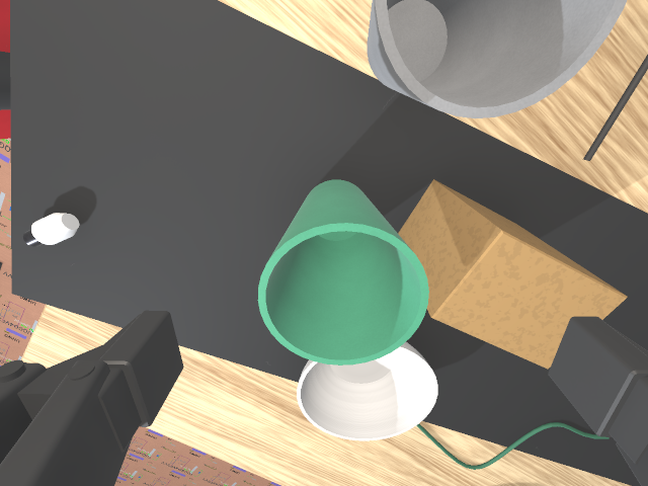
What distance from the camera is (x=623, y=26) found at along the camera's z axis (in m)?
0.167

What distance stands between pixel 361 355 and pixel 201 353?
19.2 centimetres

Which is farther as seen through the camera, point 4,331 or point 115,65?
point 4,331

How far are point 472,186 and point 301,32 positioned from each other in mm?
141

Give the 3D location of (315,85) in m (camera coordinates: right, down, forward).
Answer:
(-0.005, -0.092, 0.181)

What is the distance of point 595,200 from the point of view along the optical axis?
0.208 meters

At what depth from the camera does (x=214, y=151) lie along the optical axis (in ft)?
0.647

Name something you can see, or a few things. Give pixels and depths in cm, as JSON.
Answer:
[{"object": "cup", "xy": [342, 280], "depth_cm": 17.8}, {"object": "bowl", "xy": [369, 395], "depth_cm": 27.4}, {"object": "plug", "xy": [52, 229], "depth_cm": 20.2}, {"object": "box", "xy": [499, 276], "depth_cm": 13.1}]

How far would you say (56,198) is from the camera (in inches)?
8.34

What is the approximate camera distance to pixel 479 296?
135 mm

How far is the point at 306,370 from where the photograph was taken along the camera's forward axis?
0.729 ft

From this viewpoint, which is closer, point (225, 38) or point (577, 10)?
point (577, 10)

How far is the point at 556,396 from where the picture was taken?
0.287m

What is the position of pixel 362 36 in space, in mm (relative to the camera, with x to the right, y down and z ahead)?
(22, -114, 171)

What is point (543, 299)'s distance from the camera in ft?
0.445

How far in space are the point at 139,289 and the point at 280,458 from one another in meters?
0.237

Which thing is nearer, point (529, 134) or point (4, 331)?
point (529, 134)

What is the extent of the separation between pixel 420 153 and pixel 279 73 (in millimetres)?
98
